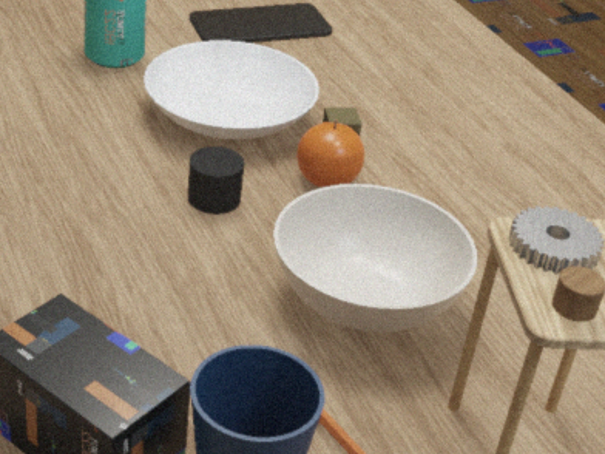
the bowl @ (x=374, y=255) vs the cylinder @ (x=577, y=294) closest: the cylinder
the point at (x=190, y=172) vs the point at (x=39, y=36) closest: the point at (x=190, y=172)
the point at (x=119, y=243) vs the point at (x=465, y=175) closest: the point at (x=119, y=243)
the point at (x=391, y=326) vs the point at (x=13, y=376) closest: the point at (x=13, y=376)
